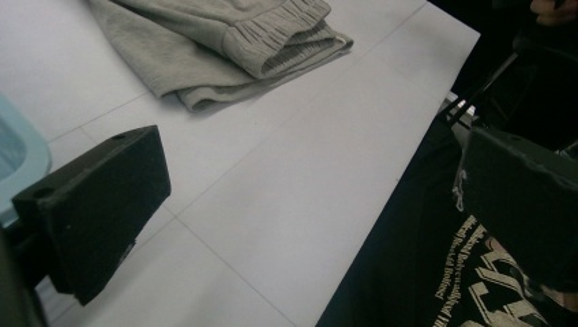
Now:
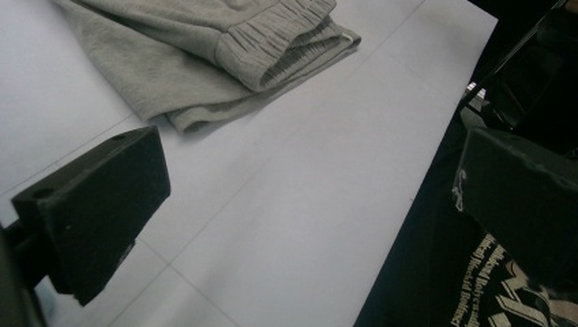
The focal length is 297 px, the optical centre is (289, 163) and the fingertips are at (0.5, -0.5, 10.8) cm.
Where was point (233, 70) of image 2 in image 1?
[238, 58]
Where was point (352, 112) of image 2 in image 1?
[344, 103]
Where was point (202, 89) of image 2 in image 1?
[210, 73]
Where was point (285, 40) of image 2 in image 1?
[285, 35]
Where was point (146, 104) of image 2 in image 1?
[161, 81]
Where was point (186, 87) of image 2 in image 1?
[196, 71]
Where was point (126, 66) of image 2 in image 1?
[144, 50]
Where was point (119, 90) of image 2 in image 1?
[136, 70]
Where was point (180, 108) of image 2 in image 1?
[190, 87]
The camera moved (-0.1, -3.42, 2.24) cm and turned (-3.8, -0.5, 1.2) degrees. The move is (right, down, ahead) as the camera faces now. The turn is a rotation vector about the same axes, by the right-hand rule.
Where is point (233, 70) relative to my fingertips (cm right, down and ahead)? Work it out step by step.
Same point in image 1: (238, 58)
Lens distortion: small
Corrected for the turn = (238, 58) rotated by (3.8, 0.5, -1.2) degrees = (237, 37)
Shift in y = 37 - 70 = -33 px
Pixels from centre = 37 - 163 = -126 px
Depth = (focal length * move down - pixels from centre * move ahead) / shift = (297 * (-3.42) - (-126) * 2.24) / (-33) = (-1015.74 - (-282.24)) / (-33) = -733.5 / (-33) = 22.2 cm
Right of the camera = (x - centre x) * depth / focal length = (233 - 289) * 22.2 / 297 = -4.2 cm
Down from the camera = (y - centre y) * depth / focal length = (70 - 163) * 22.2 / 297 = -7.0 cm
Offset = (right, down, depth) - fingertips = (-4.2, -7.0, 22.2) - (0.5, -0.5, 10.8) = (-4.7, -6.5, 11.4) cm
If I closed now, would that point be between the fingertips? no
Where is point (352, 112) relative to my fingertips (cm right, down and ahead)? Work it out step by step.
Same point in image 1: (344, 103)
Lens distortion: small
Corrected for the turn = (344, 103) rotated by (3.8, 0.5, -1.2) degrees = (346, 81)
Shift in y = 81 - 112 = -31 px
Pixels from centre = 81 - 163 = -82 px
Depth = (focal length * move down - pixels from centre * move ahead) / shift = (297 * (-3.42) - (-82) * 2.24) / (-31) = (-1015.74 - (-183.68)) / (-31) = -832.06 / (-31) = 26.8 cm
Right of the camera = (x - centre x) * depth / focal length = (352 - 289) * 26.8 / 297 = 5.7 cm
Down from the camera = (y - centre y) * depth / focal length = (112 - 163) * 26.8 / 297 = -4.6 cm
Offset = (right, down, depth) - fingertips = (5.7, -4.6, 26.8) - (0.5, -0.5, 10.8) = (5.2, -4.1, 16.0) cm
If I closed now, would that point be between the fingertips? no
